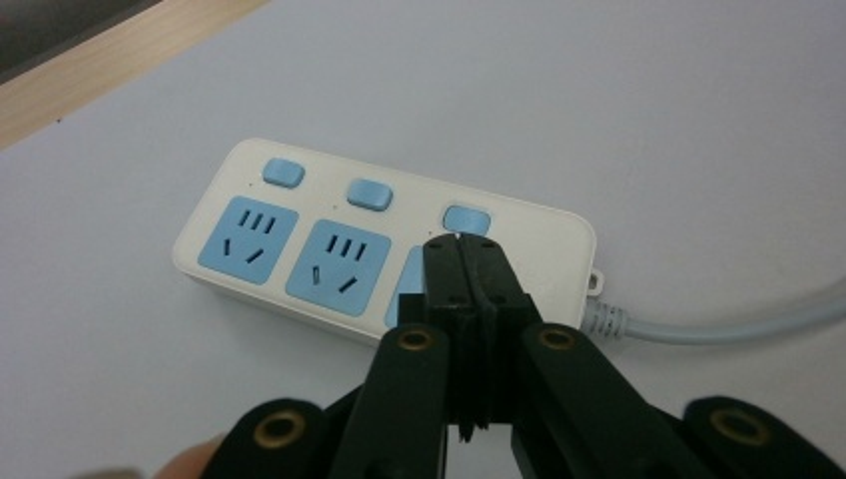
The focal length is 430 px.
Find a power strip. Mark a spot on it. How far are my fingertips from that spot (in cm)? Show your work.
Where the fingertips would meet: at (459, 268), depth ≈ 11.4 cm
Power strip: at (312, 224), depth ≈ 18.2 cm
Forward = object depth - fingertip depth = 18.2 - 11.4 = 6.8 cm
Right of the fingertips ≈ -5.6 cm
Down from the fingertips ≈ -1.4 cm
Straight-line distance = √(forward² + right² + down²) = √(6.8² + (-5.6)² + (-1.4)²) = 8.9 cm
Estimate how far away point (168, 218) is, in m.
0.227
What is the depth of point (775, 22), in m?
0.245
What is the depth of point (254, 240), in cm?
18.1
